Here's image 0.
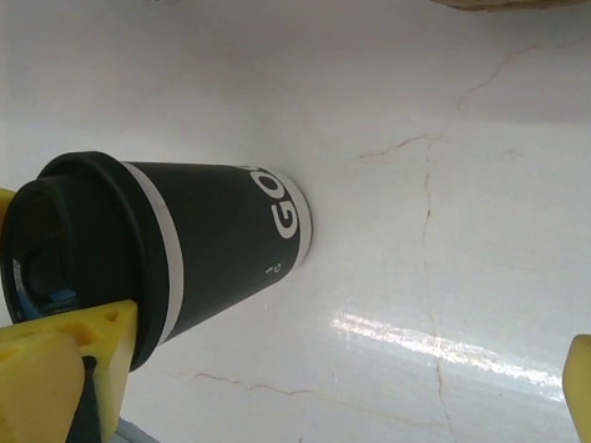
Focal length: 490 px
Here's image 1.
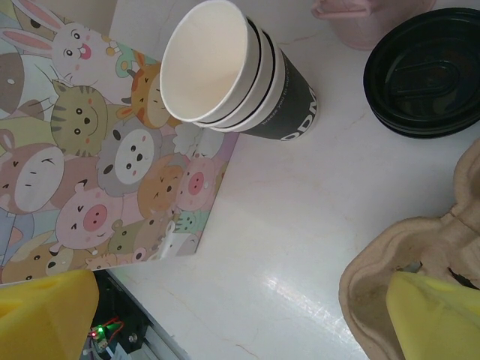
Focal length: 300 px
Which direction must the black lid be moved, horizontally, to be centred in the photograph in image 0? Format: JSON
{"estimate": "right"}

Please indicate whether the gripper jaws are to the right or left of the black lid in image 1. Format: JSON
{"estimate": "left"}

